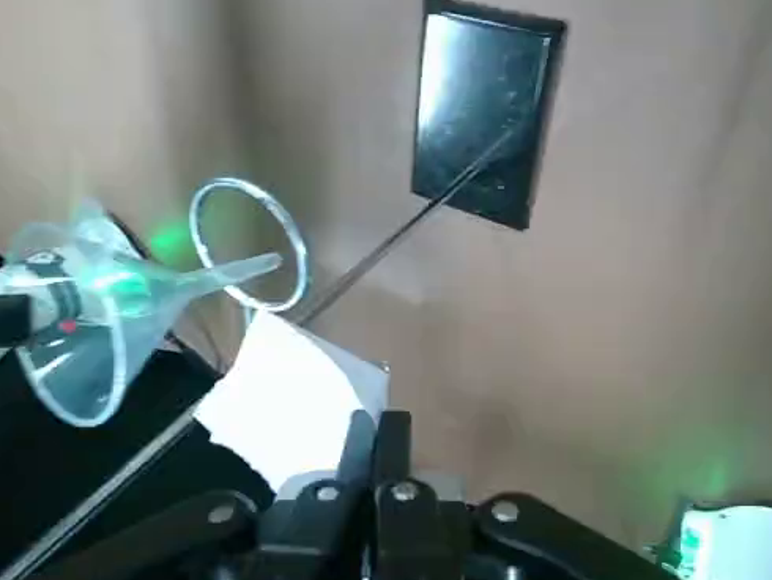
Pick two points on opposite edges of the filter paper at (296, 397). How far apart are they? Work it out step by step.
True size ≈ 4.0 cm
Edges: (254, 469), (328, 344)
Size in pixels = √((328 - 254)² + (469 - 344)²) = 145 px
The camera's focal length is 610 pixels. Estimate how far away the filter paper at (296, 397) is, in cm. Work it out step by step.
Depth = focal length · true size / size in pixels = 610 · 4.0 / 145 = 16.8 cm
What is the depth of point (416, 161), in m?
0.64
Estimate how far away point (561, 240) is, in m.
0.61
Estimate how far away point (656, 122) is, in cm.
51.2
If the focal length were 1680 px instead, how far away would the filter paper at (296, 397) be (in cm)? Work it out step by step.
Depth = focal length · true size / size in pixels = 1680 · 4.0 / 145 = 46.3 cm
